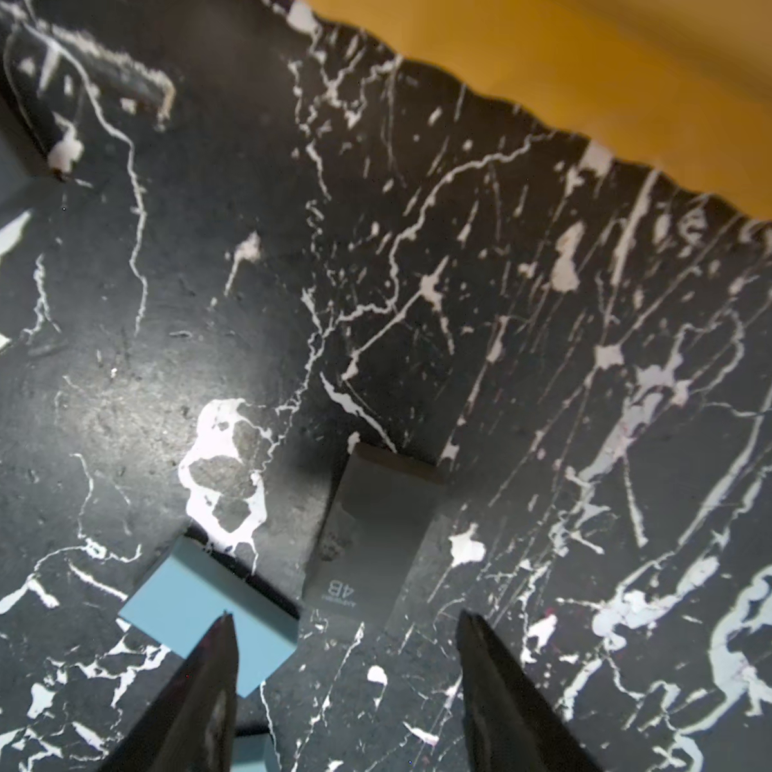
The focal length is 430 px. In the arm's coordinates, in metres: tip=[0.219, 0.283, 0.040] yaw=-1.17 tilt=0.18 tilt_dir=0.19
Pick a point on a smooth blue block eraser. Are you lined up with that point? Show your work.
Smooth blue block eraser: at (192, 588)
Where the gripper would land: (354, 573)
Offset right in the picture ≈ -0.043 m
Offset up in the picture ≈ -0.004 m
Picture right, in the arm's axes = (cos(yaw), sin(yaw)) = (cos(-1.17), sin(-1.17)) = (0.390, -0.921)
Picture up, in the arm's axes = (-sin(yaw), cos(yaw)) = (0.921, 0.390)
Move = offset right × picture right + offset up × picture up = -0.043 × (0.390, -0.921) + (-0.004) × (0.921, 0.390) = (-0.020, 0.038) m
Target = tip + move = (0.219, 0.283) + (-0.020, 0.038) = (0.199, 0.321) m
Length of the move = √((-0.020)² + 0.038²) = 0.043 m
Lined up (within 0.02 m)? 0.043 ≥ 0.02, so no
